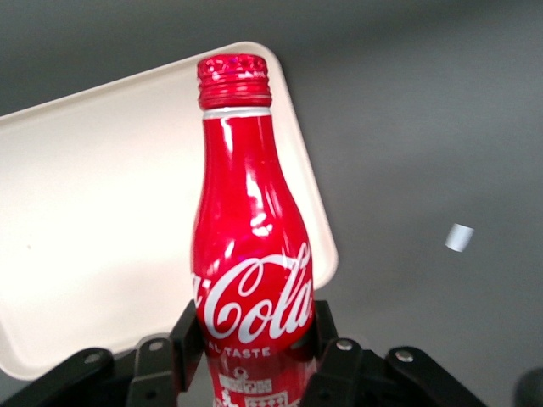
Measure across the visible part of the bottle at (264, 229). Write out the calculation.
Actual size ≈ 3.8 cm
Endpoints: (193, 233), (304, 228)
Size in pixels = √((304 - 193)² + (233 - 228)²) = 111 px
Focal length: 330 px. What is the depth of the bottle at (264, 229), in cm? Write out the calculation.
Distance from the camera = focal length × actual size / size in pixels = 330 × 3.8 / 111 = 11.3 cm
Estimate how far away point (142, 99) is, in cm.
33.2
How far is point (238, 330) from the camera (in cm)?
10.8
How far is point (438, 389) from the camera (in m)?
0.083
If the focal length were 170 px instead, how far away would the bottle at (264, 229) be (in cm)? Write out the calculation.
Distance from the camera = focal length × actual size / size in pixels = 170 × 3.8 / 111 = 5.8 cm
